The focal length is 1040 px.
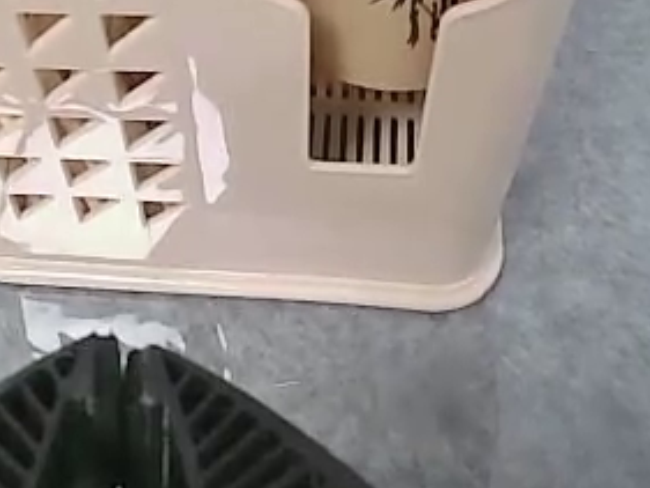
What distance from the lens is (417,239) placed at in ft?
0.793

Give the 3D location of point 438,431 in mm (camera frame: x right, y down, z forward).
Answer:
(26, 43, 249)

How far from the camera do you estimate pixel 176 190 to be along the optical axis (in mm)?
228

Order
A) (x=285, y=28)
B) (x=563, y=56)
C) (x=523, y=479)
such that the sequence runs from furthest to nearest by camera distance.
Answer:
(x=563, y=56), (x=523, y=479), (x=285, y=28)

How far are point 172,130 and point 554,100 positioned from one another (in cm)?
13.4

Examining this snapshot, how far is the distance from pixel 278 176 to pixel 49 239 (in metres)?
0.066

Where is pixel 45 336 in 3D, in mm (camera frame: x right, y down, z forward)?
(-70, 23, 258)

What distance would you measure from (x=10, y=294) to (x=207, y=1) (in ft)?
0.399

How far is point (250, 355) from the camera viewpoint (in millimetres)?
257

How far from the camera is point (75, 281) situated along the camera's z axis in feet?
0.860

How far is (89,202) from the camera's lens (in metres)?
0.236

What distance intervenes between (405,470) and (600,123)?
0.378 feet

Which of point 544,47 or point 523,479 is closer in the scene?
point 544,47

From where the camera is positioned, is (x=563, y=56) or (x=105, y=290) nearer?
(x=105, y=290)

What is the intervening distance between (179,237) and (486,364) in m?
0.079

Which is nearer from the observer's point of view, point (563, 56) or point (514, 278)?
point (514, 278)

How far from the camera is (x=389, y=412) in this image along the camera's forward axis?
251 millimetres

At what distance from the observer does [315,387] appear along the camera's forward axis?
9.97 inches

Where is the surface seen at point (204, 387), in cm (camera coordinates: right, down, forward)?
(-1.4, 1.6, 12.0)

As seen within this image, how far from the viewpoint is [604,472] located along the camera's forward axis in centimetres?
24.5

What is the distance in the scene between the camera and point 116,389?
0.408ft

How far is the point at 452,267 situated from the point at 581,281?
0.038m

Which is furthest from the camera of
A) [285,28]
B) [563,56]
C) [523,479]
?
[563,56]
